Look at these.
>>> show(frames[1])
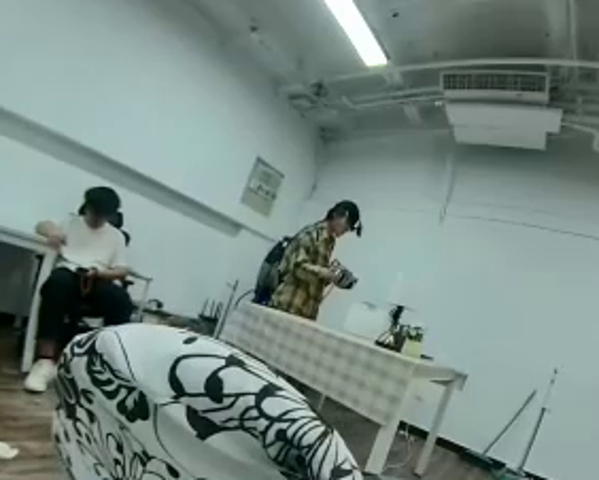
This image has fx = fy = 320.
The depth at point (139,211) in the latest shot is 2.82m.
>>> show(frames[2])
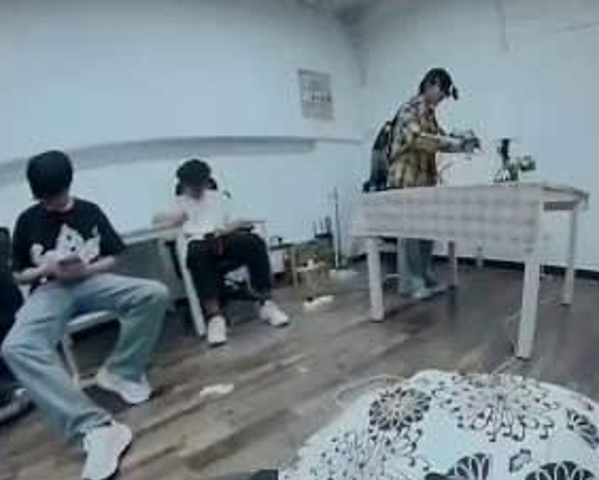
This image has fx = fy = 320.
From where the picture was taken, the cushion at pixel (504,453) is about 0.21m away.
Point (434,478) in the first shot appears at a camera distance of 1.56m.
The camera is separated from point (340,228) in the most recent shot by 3.89m.
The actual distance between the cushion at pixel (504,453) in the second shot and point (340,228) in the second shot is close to 3.70m.
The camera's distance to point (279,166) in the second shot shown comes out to 3.43m.
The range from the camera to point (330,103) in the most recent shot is 3.69m.
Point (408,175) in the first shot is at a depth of 3.46m.
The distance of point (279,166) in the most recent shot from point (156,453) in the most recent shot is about 2.93m.
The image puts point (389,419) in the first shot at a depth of 0.98m.
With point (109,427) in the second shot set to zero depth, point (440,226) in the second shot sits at 0.47m.
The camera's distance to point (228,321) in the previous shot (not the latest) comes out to 1.71m.
